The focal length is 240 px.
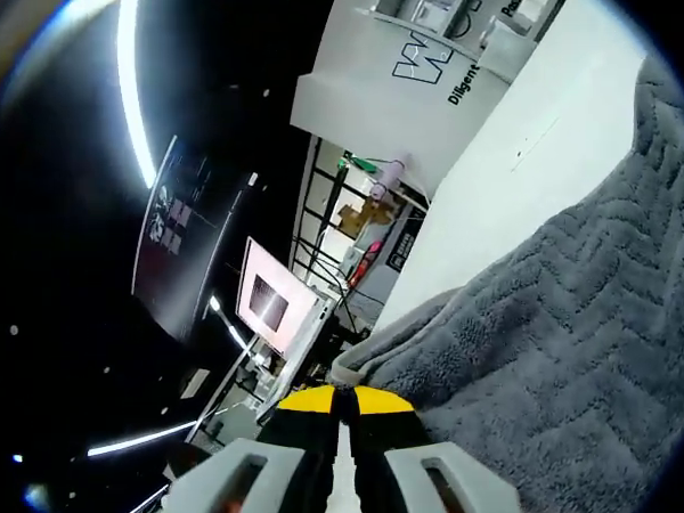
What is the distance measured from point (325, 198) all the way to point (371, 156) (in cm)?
167.3

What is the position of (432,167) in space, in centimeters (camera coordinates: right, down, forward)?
(95.5, -96.3, 230.8)

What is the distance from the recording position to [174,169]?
0.506 m

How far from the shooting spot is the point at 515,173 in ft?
0.860

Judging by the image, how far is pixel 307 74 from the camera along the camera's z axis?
2237 mm

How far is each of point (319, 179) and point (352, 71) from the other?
207.4 cm

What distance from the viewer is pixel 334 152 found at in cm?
340.5

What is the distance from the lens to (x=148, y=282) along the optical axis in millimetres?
586

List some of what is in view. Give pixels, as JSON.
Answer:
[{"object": "towel", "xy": [548, 365]}]

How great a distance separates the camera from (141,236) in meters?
0.560

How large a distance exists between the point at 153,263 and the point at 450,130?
8.202 feet

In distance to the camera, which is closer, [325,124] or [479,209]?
[479,209]

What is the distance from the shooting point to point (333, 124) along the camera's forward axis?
254.2cm

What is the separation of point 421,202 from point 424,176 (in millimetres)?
305

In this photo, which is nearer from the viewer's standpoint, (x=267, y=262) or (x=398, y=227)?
(x=267, y=262)

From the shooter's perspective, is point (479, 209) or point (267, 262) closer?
point (479, 209)

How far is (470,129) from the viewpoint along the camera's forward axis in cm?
185.1

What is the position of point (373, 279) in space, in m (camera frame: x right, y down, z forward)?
(0.291, 0.217, 2.215)
